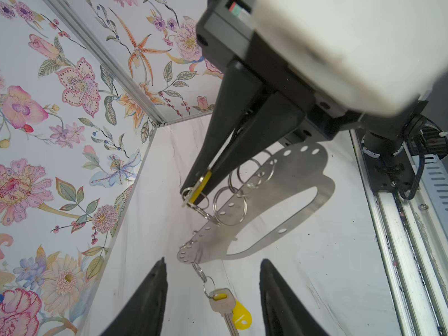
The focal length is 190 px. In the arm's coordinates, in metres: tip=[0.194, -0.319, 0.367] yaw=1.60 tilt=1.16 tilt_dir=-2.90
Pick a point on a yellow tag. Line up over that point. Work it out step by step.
Yellow tag: pixel (205, 180)
Where the gripper would land: (296, 302)
Offset right in the picture ~ 0.003 m
Offset up in the picture ~ 0.043 m
Picture right, in the arm's axes = (cos(yaw), sin(yaw)) = (cos(1.60), sin(1.60)) = (-0.029, 1.000)
Picture up, in the arm's axes = (-sin(yaw), cos(yaw)) = (-1.000, -0.029)
Move = offset right * picture right + offset up * picture up = 0.003 * (-0.029, 1.000) + 0.043 * (-1.000, -0.029) = (-0.043, 0.002) m
New position = tip + move = (0.194, -0.319) + (-0.043, 0.002) = (0.151, -0.317) m
Length of the move = sqrt((-0.043)**2 + 0.002**2) = 0.043 m
Already lined up (within 0.02 m)? 0.043 >= 0.02, so no
